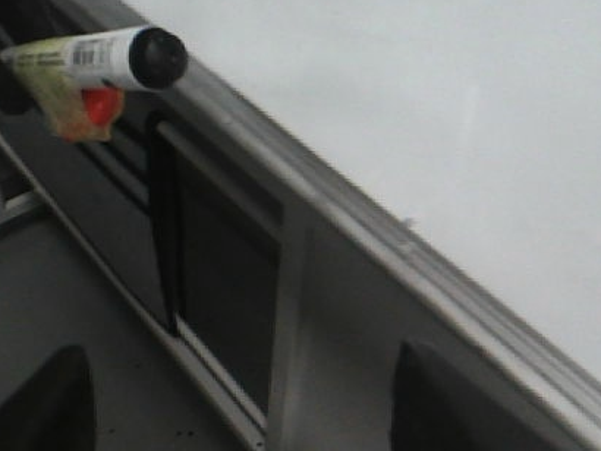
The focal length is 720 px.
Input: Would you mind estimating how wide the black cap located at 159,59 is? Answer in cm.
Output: 1.5
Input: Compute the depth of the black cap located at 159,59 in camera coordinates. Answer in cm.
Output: 18.9
